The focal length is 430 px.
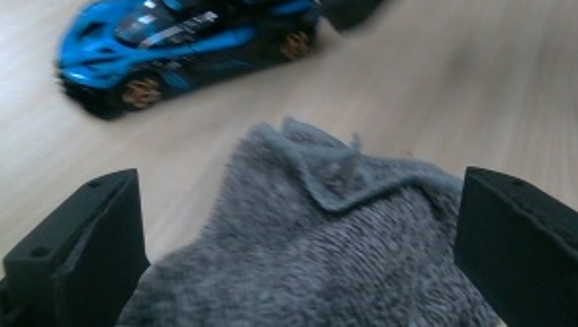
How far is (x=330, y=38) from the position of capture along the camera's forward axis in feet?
0.879

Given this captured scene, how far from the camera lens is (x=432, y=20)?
29.4 centimetres

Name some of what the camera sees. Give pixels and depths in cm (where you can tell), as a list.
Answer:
- grey knitted cloth (314, 294)
- blue toy car (187, 30): 21.0 cm

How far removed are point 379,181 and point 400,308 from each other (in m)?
0.047

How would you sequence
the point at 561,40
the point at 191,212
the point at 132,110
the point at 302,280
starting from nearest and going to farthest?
the point at 302,280 < the point at 191,212 < the point at 132,110 < the point at 561,40

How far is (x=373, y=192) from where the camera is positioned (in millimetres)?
143

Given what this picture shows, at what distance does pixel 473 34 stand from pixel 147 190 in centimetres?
23.3

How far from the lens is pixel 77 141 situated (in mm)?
194

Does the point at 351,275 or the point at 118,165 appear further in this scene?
the point at 118,165

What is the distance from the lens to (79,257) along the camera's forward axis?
6.2cm

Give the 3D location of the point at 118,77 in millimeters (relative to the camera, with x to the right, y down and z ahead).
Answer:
(-80, -40, 193)

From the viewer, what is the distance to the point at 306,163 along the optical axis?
147mm

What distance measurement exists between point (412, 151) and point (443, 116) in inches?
1.39

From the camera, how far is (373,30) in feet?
0.913

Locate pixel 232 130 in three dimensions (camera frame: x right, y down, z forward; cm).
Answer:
(-2.8, -1.6, 20.9)

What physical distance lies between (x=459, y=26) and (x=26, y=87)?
0.268 metres

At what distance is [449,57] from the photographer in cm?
26.9

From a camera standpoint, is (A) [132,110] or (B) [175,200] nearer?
(B) [175,200]
